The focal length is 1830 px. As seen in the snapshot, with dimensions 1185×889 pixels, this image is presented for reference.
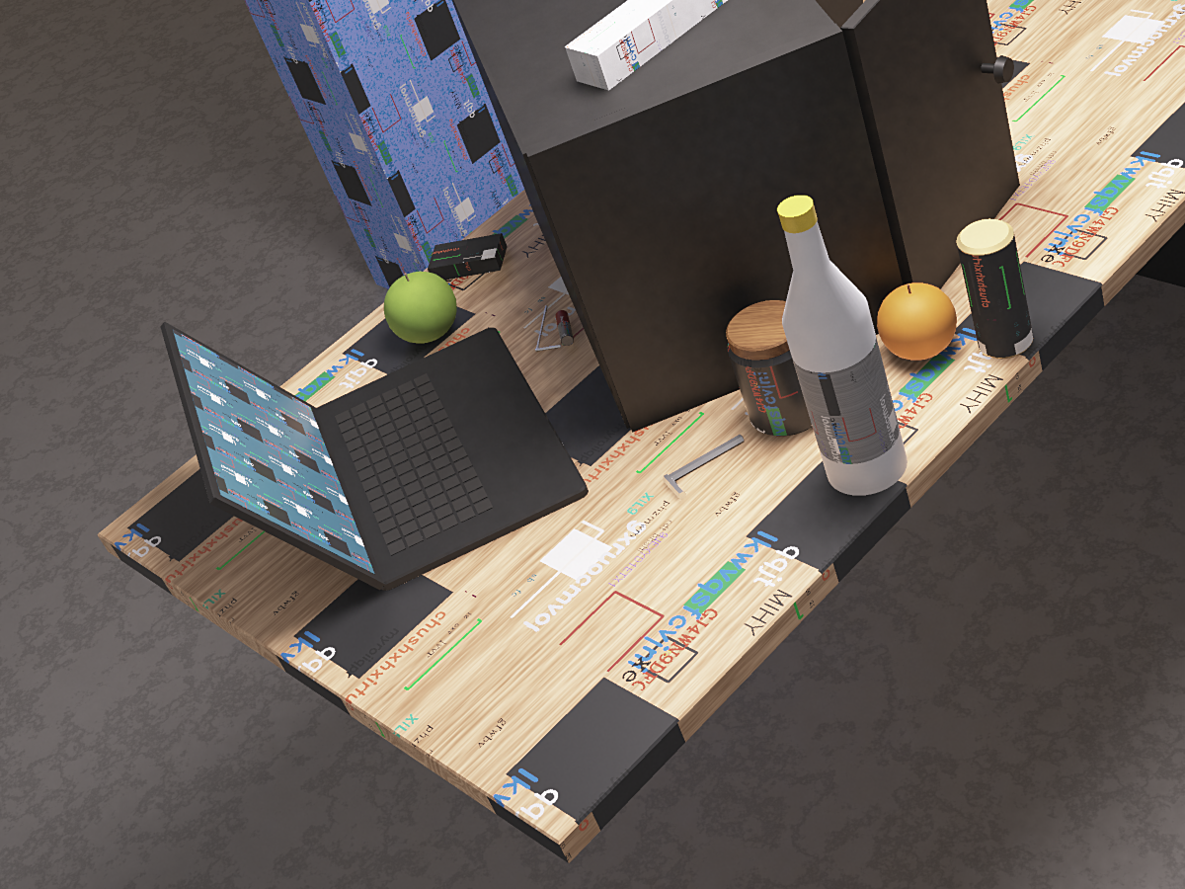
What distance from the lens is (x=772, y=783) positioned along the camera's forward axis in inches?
90.68

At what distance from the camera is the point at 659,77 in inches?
66.22

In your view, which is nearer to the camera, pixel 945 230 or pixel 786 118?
pixel 786 118

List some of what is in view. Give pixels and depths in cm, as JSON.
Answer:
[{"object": "jar", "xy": [766, 369], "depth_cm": 171.8}, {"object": "battery", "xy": [564, 328], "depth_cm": 199.9}]

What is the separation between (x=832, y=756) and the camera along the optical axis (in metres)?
2.307

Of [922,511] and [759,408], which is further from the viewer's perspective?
[922,511]

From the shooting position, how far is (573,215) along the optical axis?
66.54 inches

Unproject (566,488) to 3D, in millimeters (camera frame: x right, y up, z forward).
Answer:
(-26, -43, 1799)

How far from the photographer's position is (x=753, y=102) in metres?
1.665

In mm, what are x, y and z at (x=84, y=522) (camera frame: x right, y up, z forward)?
(-882, -134, 3173)

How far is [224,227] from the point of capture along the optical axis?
3.812 meters

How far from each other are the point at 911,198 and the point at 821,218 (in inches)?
3.99

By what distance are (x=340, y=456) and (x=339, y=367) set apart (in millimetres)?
181

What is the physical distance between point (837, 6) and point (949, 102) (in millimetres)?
510

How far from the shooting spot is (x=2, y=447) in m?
3.431

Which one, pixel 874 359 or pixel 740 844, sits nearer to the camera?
pixel 874 359

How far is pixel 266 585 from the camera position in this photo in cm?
184.5

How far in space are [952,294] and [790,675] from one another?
73.5 centimetres
